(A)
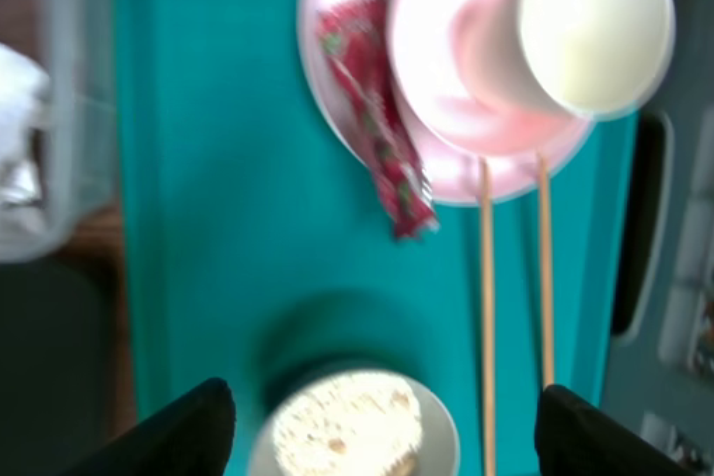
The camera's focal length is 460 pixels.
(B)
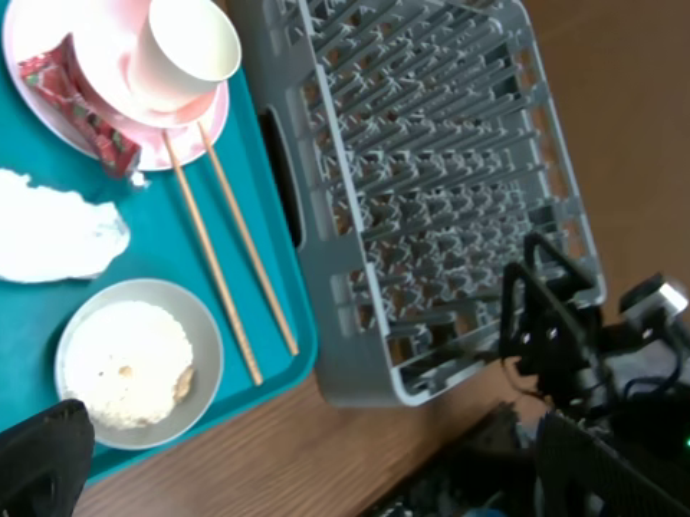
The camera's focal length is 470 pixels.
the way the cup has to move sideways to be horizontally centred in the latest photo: right.
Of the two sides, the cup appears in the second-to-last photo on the right.
